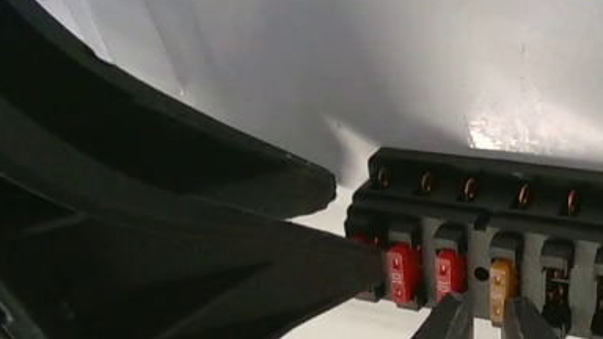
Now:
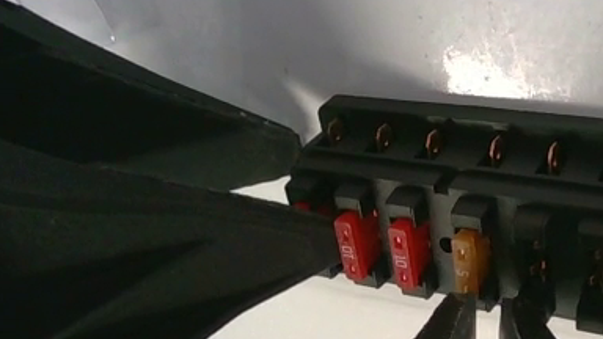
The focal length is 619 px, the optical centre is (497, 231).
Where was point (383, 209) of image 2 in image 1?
[429, 243]
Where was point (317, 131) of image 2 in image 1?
[366, 176]
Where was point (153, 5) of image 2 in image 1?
[223, 65]
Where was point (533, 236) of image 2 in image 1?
[555, 265]
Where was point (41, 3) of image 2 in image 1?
[118, 60]
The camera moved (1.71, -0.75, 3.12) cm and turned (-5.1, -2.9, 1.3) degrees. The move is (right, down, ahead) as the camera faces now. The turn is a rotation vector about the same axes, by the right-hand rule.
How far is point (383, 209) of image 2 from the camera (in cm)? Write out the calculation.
Match in image 1: (429, 243)
Lens distortion: small
Corrected for the turn = (429, 243) rotated by (5.1, 2.9, -1.3) degrees = (460, 189)
Parallax in x = 460 − 383 = 77 px
Pixels from centre = 460 − 497 = -37 px
Depth = (focal length × move right − pixels from centre × move ahead) ÷ parallax = (619 × 1.71 − (-37) × 3.12) ÷ 77 = (1058.49 − (-115.44)) ÷ 77 = 1173.93 ÷ 77 = 15.2 cm
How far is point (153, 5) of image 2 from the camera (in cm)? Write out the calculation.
Match in image 1: (223, 65)
Lens distortion: small
Corrected for the turn = (223, 65) rotated by (5.1, 2.9, -1.3) degrees = (248, 15)
Parallax in x = 248 − 153 = 95 px
Pixels from centre = 248 − 497 = -249 px
Depth = (focal length × move right − pixels from centre × move ahead) ÷ parallax = (619 × 1.71 − (-249) × 3.12) ÷ 95 = (1058.49 − (-776.88)) ÷ 95 = 1835.37 ÷ 95 = 19.3 cm
